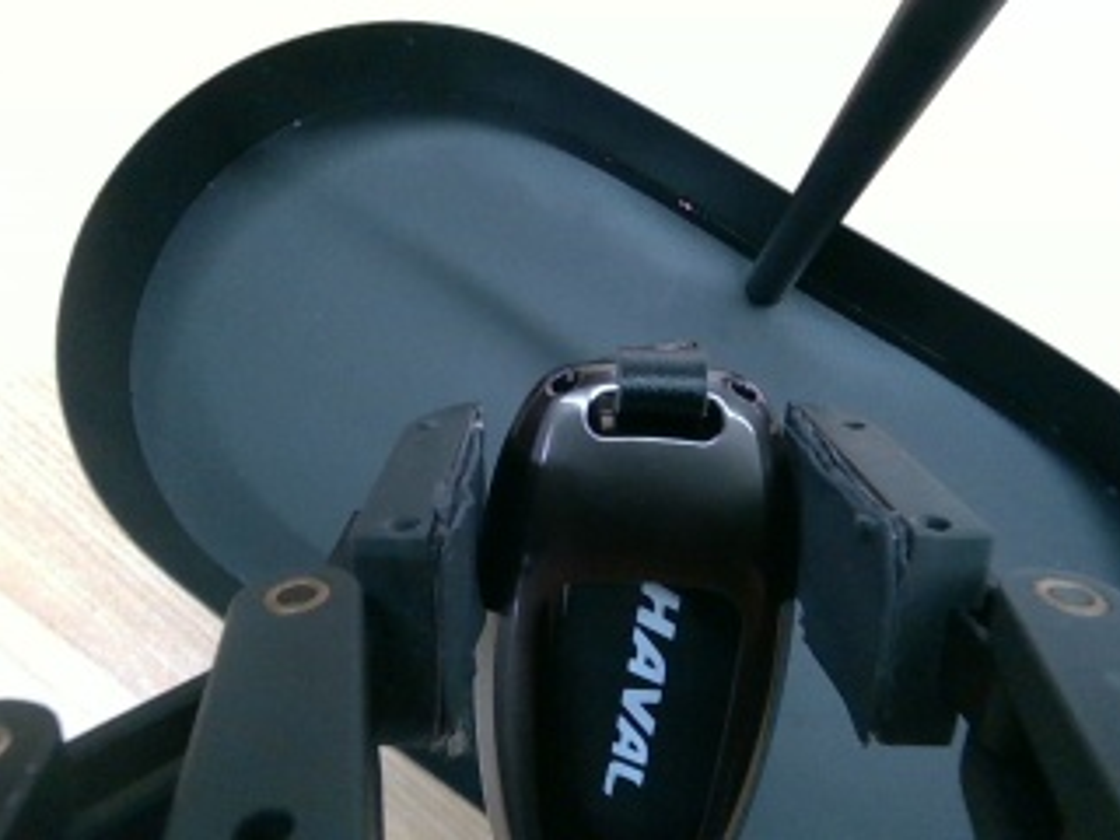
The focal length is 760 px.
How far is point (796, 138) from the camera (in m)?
0.218
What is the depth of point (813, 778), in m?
0.182
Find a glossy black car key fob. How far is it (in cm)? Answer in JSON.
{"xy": [642, 579], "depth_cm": 8.7}
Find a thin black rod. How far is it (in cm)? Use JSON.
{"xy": [859, 148], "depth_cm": 13.2}
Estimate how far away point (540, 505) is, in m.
0.088
